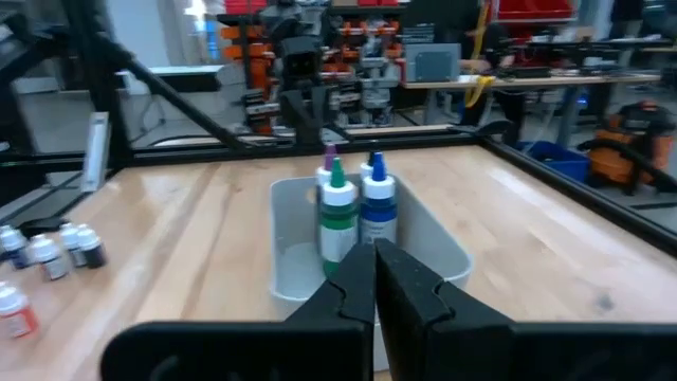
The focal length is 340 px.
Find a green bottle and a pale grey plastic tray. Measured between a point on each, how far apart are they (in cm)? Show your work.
Green bottle: at (340, 191), depth ≈ 30.3 cm
Pale grey plastic tray: at (426, 241), depth ≈ 29.7 cm
Offset in the image plane ≈ 8.7 cm
Depth offset = 30.3 − 29.7 = 0.6 cm
Distance = √(offset in the image plane² + depth offset²) = √(8.7² + 0.6²) = 8.7 cm
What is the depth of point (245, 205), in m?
0.494
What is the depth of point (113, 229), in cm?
44.4
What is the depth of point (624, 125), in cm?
231.1
